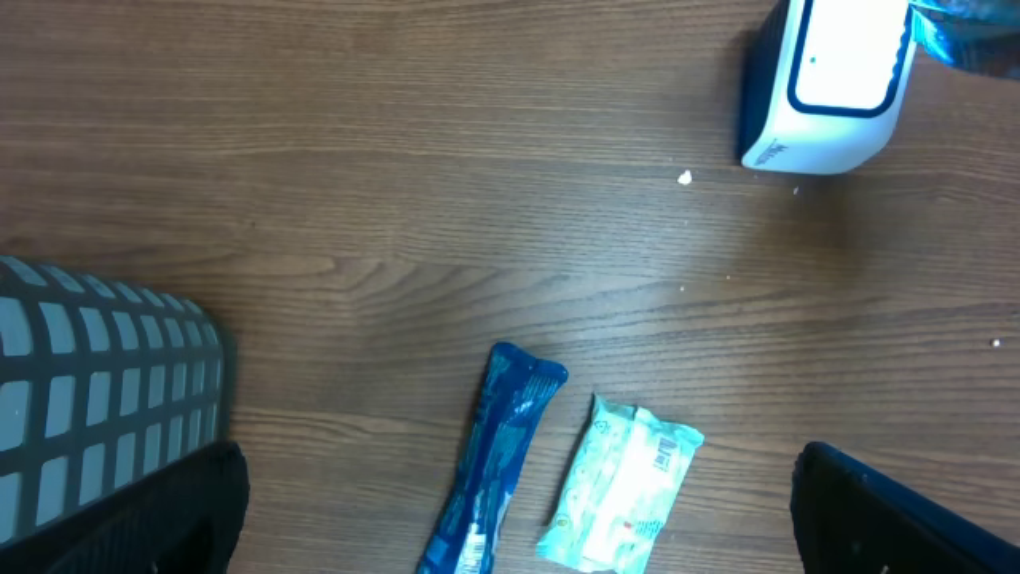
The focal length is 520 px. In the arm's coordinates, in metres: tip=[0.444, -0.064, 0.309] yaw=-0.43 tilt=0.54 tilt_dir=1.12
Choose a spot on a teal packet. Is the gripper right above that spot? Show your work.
Teal packet: at (635, 453)
Spot straight below the gripper: (505, 367)
Offset right in the image ≈ 0.094 m
Offset up in the image ≈ -0.059 m
Image right, in the arm's axes = (cos(yaw), sin(yaw)) = (cos(-0.43), sin(-0.43)) = (0.909, -0.417)
Image up, in the arm's axes = (-sin(yaw), cos(yaw)) = (0.417, 0.909)
Move = offset right × image right + offset up × image up = 0.094 × (0.909, -0.417) + (-0.059) × (0.417, 0.909) = (0.061, -0.093) m
Target = tip + move = (0.444, -0.064) + (0.061, -0.093) = (0.505, -0.157) m
Distance to move = √(0.061² + (-0.093)²) = 0.111 m
Lined up (within 0.02 m)? 0.111 ≥ 0.02, so no
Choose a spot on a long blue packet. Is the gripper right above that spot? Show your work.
Long blue packet: at (526, 380)
Spot straight below the gripper: (505, 367)
Offset right in the image ≈ 0.016 m
Offset up in the image ≈ -0.008 m
Image right, in the arm's axes = (cos(yaw), sin(yaw)) = (cos(-0.43), sin(-0.43)) = (0.909, -0.417)
Image up, in the arm's axes = (-sin(yaw), cos(yaw)) = (0.417, 0.909)
Move = offset right × image right + offset up × image up = 0.016 × (0.909, -0.417) + (-0.008) × (0.417, 0.909) = (0.011, -0.014) m
Target = tip + move = (0.444, -0.064) + (0.011, -0.014) = (0.455, -0.078) m
Distance to move = √(0.011² + (-0.014)²) = 0.018 m
Lined up (within 0.02 m)? 0.018 < 0.02, so yes
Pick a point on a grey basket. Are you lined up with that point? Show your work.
Grey basket: at (115, 351)
Spot straight below the gripper: (505, 367)
Offset right in the image ≈ -0.192 m
Offset up in the image ≈ 0.014 m
Image right, in the arm's axes = (cos(yaw), sin(yaw)) = (cos(-0.43), sin(-0.43)) = (0.909, -0.417)
Image up, in the arm's axes = (-sin(yaw), cos(yaw)) = (0.417, 0.909)
Move = offset right × image right + offset up × image up = -0.192 × (0.909, -0.417) + 0.014 × (0.417, 0.909) = (-0.169, 0.093) m
Target = tip + move = (0.444, -0.064) + (-0.169, 0.093) = (0.275, 0.029) m
Distance to move = √((-0.169)² + 0.093²) = 0.193 m
Lined up (within 0.02 m)? 0.193 ≥ 0.02, so no
